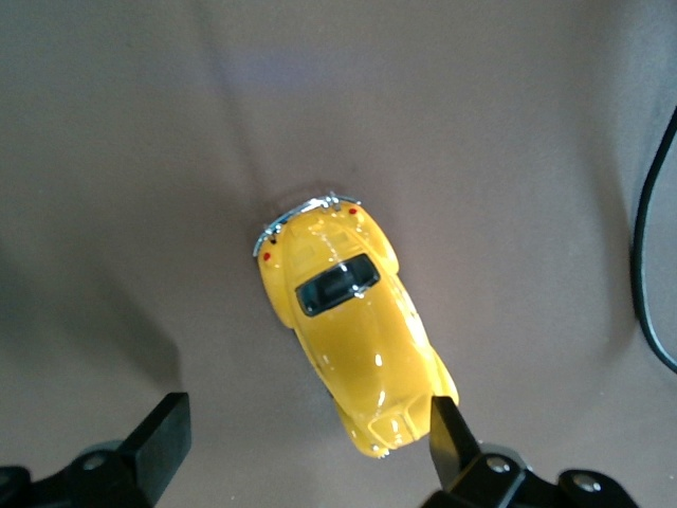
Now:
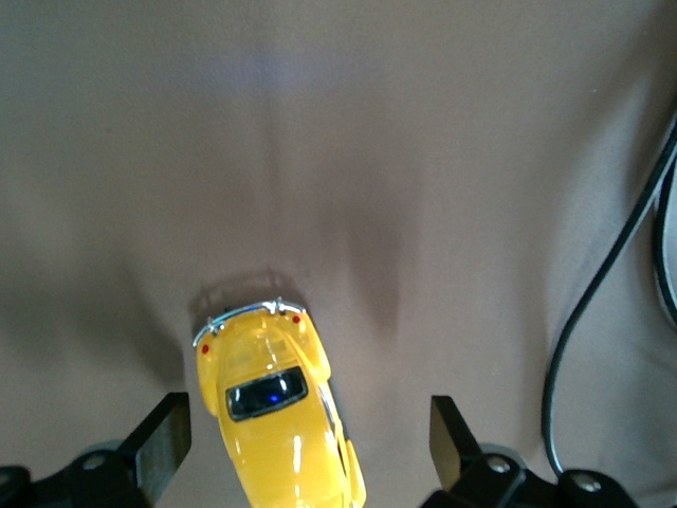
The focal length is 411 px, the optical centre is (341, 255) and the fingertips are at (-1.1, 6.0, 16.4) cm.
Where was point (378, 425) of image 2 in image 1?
[457, 327]
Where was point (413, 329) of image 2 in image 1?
[475, 215]
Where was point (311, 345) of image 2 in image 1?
[373, 236]
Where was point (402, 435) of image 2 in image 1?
[483, 334]
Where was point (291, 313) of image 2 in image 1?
[346, 206]
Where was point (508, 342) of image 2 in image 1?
[581, 216]
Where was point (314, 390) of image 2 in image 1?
[386, 276]
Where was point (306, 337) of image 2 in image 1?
[366, 227]
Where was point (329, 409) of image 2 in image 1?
[405, 298]
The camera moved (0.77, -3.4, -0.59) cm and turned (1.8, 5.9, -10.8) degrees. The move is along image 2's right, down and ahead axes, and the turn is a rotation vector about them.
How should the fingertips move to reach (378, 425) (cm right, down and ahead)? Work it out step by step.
Same point in image 1: (457, 327)
Lens distortion: small
Corrected for the turn = (457, 327) rotated by (-1.8, -5.9, 10.8) degrees = (397, 355)
Disparity in y = 355 - 425 = -70 px
Pixels from centre = 355 - 255 = 100 px
Depth = (focal length * move down - pixels from centre * move ahead) / disparity = (411 * (-3.4) - 100 * (-0.59)) / (-70) = (-1397.4 - (-59)) / (-70) = -1338.4 / (-70) = 19.1 cm
Right of the camera = (x - centre x) * depth / focal length = (378 - 341) * 19.1 / 411 = 1.7 cm
Down from the camera = (y - centre y) * depth / focal length = (425 - 255) * 19.1 / 411 = 7.9 cm
Offset = (right, down, depth) - fingertips = (1.7, 7.9, 19.1) - (-1.1, 6.0, 16.4) = (2.8, 1.9, 2.7) cm
Between the fingers? no
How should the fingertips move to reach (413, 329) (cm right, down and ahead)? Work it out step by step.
Same point in image 1: (475, 215)
Lens distortion: small
Corrected for the turn = (475, 215) rotated by (-1.8, -5.9, 10.8) degrees = (433, 250)
Disparity in y = 250 - 329 = -79 px
Pixels from centre = 250 - 255 = -5 px
Depth = (focal length * move down - pixels from centre * move ahead) / disparity = (411 * (-3.4) - (-5) * (-0.59)) / (-79) = (-1397.4 - 2.95) / (-79) = -1400.35 / (-79) = 17.7 cm
Right of the camera = (x - centre x) * depth / focal length = (413 - 341) * 17.7 / 411 = 3.1 cm
Down from the camera = (y - centre y) * depth / focal length = (329 - 255) * 17.7 / 411 = 3.2 cm
Offset = (right, down, depth) - fingertips = (3.1, 3.2, 17.7) - (-1.1, 6.0, 16.4) = (4.2, -2.8, 1.3) cm
Between the fingers? no
